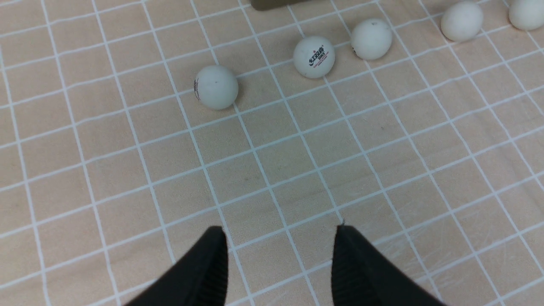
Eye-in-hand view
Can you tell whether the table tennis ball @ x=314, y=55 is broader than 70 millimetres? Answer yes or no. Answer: no
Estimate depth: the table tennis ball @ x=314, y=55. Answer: It's roughly 352 millimetres from the lens.
